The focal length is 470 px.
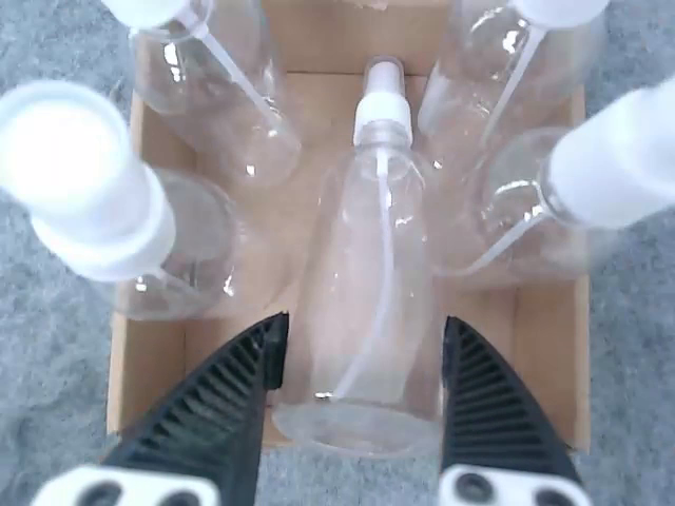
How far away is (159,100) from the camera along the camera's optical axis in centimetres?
16.0

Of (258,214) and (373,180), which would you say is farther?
(258,214)

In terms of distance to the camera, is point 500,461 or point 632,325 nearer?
point 500,461

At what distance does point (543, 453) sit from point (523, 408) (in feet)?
0.04

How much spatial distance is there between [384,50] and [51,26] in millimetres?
203

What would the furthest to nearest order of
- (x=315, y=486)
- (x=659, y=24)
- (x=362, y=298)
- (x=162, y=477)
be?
(x=659, y=24) → (x=315, y=486) → (x=362, y=298) → (x=162, y=477)

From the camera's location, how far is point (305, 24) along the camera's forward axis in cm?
20.8

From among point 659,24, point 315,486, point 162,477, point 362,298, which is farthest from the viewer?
point 659,24

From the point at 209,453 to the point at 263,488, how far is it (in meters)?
0.13

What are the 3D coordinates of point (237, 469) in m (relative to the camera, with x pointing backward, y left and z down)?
(-0.086, 0.020, 0.039)

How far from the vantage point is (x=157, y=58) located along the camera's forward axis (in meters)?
0.14

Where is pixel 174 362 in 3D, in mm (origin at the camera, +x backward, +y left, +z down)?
(-207, 75, 47)

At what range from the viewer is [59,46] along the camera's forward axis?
27.4cm

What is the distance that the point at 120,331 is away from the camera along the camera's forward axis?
15.8cm

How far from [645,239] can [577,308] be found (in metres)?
0.09

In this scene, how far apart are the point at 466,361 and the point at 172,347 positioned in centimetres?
13.6

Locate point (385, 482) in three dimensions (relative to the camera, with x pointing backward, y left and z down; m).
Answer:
(-0.197, -0.016, 0.094)

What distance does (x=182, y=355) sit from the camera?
0.718 ft

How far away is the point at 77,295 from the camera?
0.22m

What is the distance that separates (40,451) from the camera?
0.671ft

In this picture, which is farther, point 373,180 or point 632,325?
point 632,325

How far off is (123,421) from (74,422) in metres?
0.07

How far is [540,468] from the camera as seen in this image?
82 millimetres
